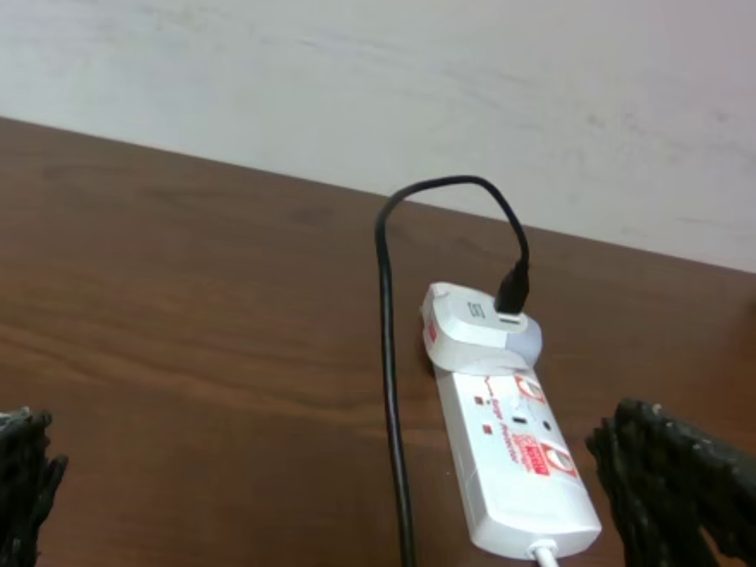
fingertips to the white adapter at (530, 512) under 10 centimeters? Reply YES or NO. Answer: NO
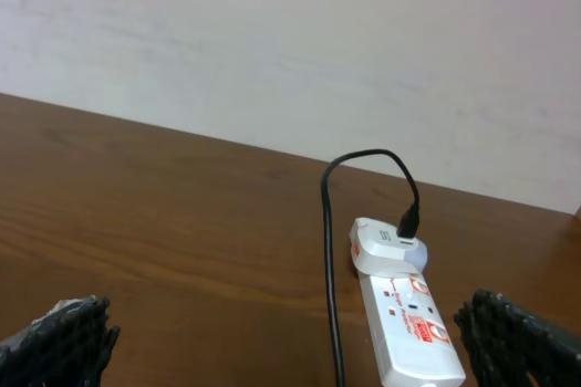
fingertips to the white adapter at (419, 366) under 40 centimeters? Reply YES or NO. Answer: YES
